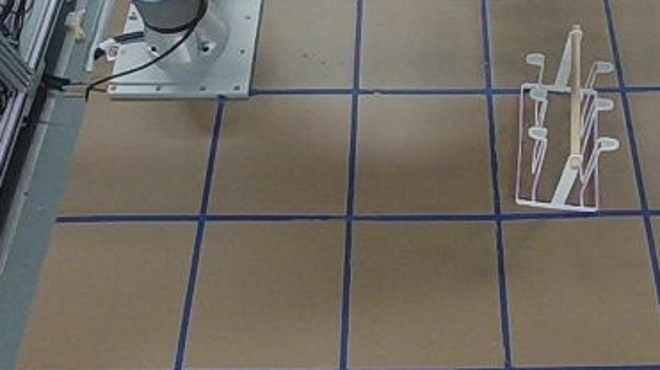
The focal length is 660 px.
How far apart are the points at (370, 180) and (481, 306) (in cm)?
27.2
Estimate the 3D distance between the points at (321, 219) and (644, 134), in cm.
57.0
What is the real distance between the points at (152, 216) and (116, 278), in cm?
10.7
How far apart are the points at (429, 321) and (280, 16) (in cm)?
64.1
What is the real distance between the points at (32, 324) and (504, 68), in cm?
86.5
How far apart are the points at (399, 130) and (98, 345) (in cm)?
56.5
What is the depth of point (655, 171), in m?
1.097
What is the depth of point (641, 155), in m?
1.115
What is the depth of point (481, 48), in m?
1.223
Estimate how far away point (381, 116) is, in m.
1.154
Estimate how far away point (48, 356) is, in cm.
95.6
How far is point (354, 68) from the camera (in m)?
1.207
